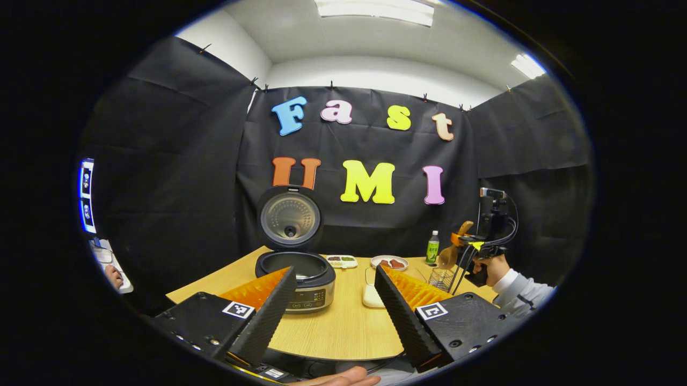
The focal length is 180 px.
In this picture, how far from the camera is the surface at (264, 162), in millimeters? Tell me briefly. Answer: From where the picture was taken, the surface at (264, 162) is about 1023 millimeters away.
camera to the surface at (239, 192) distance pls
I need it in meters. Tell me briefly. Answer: The surface at (239, 192) appears at a camera distance of 0.990 meters.
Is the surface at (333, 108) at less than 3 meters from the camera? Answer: yep
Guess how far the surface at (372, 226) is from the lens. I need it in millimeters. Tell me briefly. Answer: From the lens, the surface at (372, 226) is about 1023 millimeters away.
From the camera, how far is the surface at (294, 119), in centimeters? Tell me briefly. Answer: The estimated depth of the surface at (294, 119) from the camera is 107.0 centimeters.
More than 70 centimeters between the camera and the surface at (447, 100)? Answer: yep
